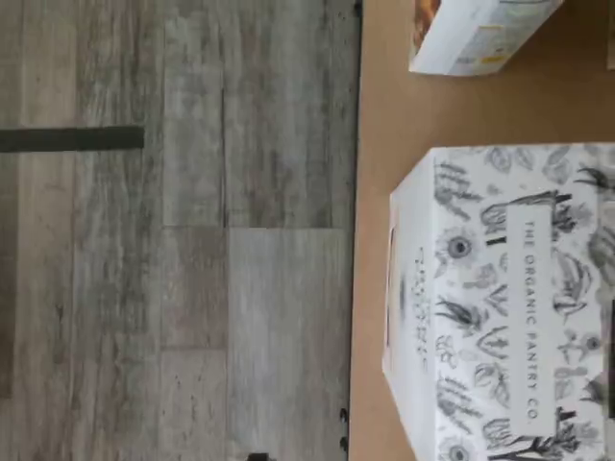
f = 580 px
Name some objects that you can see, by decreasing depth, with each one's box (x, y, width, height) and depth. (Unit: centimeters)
- white carton: [410, 0, 153, 76], 31.1 cm
- white floral box: [383, 144, 232, 317], 19.6 cm

